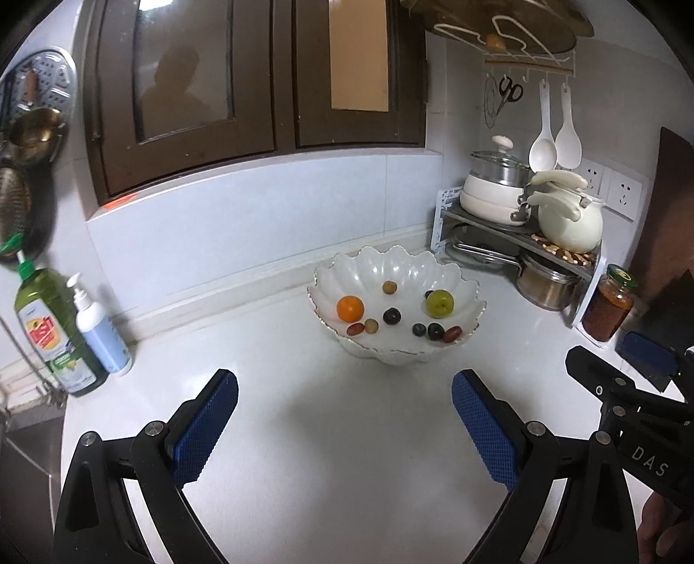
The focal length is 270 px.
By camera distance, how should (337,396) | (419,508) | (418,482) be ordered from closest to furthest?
(419,508)
(418,482)
(337,396)

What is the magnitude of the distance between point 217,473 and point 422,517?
230mm

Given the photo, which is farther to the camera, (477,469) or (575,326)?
(575,326)

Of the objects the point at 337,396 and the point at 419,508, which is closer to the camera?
the point at 419,508

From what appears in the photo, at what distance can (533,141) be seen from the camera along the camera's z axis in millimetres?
441

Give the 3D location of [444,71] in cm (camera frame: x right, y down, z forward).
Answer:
(24.0, -52.2, 49.2)

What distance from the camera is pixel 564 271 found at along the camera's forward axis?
41.7cm

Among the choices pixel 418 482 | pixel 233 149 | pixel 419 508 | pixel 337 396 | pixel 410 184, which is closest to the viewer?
pixel 419 508

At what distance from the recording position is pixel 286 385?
346 millimetres

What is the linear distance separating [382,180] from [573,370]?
52.2 centimetres

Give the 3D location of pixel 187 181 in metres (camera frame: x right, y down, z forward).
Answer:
(-0.259, -0.168, 0.370)

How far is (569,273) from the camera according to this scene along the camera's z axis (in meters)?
0.41

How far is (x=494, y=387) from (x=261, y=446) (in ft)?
1.06

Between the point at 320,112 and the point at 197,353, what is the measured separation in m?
0.51

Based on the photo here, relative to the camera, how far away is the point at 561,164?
0.40 metres

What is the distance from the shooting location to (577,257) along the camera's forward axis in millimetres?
400

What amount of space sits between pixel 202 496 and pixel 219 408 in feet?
0.81

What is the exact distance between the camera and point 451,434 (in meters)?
0.28

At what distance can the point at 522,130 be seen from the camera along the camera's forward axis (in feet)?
1.48

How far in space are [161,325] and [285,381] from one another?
0.911ft

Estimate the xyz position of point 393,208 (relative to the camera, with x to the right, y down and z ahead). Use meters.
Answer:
(0.107, -0.170, 0.610)

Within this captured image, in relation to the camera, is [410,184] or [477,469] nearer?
[477,469]

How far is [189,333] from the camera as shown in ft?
1.40
